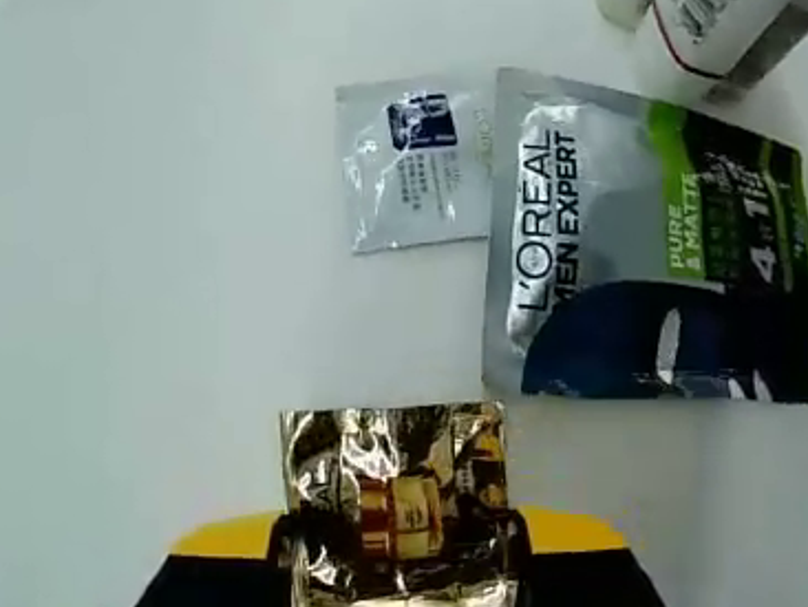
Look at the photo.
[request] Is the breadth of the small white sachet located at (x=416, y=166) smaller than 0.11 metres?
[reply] yes
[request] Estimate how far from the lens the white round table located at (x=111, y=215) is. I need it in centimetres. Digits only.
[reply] 15.3
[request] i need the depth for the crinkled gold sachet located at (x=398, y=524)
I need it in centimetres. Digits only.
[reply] 11.4
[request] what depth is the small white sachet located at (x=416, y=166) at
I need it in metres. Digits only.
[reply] 0.152
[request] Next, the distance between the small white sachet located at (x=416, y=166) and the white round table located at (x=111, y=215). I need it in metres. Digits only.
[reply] 0.115
